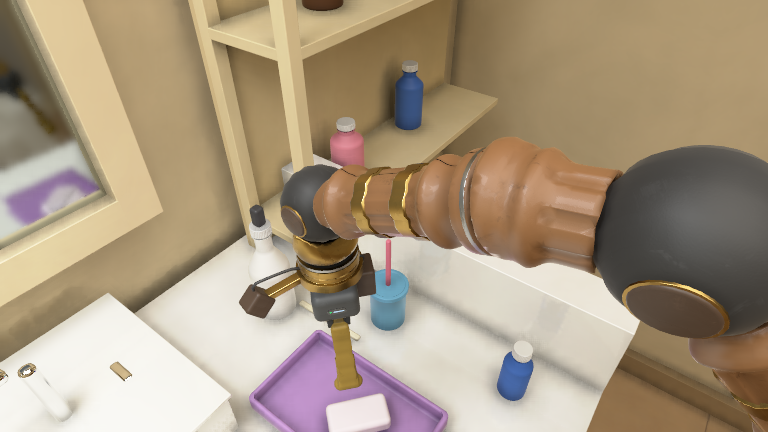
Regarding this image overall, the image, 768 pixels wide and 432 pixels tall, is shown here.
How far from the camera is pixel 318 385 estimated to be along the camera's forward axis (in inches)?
29.66

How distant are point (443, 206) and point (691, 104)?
48.39 inches

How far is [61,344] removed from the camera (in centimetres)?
71.5

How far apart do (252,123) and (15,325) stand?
0.487 m

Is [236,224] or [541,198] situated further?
[236,224]

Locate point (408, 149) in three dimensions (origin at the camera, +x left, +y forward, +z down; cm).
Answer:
(-5.7, 112.0, -15.6)

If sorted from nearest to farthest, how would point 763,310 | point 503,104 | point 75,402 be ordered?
point 763,310 → point 75,402 → point 503,104

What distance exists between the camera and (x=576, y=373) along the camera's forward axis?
76.6 centimetres

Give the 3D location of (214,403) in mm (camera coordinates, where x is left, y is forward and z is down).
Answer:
(228, 643, 253)

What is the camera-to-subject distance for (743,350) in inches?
8.97

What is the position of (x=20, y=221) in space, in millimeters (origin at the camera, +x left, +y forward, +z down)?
(481, 632, 7)

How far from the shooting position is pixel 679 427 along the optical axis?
1628 mm

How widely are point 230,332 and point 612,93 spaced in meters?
1.166

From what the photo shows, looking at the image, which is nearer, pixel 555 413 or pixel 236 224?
pixel 555 413

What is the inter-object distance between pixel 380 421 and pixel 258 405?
0.182 m

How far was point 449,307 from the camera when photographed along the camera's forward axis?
0.875m

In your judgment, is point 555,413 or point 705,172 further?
point 555,413

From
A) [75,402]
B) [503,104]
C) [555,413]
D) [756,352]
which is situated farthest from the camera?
[503,104]

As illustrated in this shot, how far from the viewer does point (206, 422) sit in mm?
640

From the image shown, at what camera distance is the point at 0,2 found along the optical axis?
1.736ft

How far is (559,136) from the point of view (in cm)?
149.1

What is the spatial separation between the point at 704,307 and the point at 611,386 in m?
1.789

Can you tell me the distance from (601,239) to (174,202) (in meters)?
0.821
